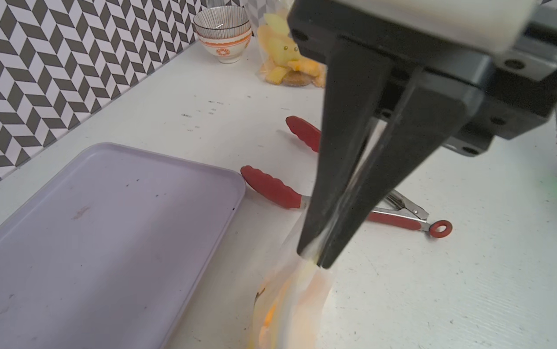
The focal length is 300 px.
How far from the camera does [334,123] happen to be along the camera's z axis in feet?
0.38

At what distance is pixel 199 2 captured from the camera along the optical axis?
74.2 centimetres

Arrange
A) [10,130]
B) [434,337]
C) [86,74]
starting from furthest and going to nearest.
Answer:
[86,74], [10,130], [434,337]

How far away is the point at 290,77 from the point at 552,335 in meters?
0.45

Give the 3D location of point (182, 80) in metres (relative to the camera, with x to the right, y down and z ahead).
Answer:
(-0.191, -0.171, 0.575)

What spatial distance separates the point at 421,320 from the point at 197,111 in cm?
41.2

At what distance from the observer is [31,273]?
296 millimetres

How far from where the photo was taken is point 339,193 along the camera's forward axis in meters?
0.12

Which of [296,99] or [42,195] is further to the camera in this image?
[296,99]

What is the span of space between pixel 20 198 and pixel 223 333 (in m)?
0.35

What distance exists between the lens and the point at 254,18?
19.82 inches

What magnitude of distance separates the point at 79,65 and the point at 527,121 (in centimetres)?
61.9

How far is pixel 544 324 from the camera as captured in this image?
27.2 centimetres

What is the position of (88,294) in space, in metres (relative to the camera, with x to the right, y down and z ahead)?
(-0.194, 0.115, 0.281)

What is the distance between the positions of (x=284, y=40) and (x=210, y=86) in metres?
0.16

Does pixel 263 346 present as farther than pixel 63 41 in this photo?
No

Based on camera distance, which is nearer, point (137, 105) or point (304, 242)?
point (304, 242)

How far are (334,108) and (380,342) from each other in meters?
0.22

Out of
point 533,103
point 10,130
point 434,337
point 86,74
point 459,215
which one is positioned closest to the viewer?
point 533,103

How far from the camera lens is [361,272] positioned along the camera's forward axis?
301 mm

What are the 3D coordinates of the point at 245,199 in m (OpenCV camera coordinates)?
(-0.042, 0.030, 0.363)

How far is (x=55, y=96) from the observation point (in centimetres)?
48.4

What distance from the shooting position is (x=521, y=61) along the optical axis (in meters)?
0.11
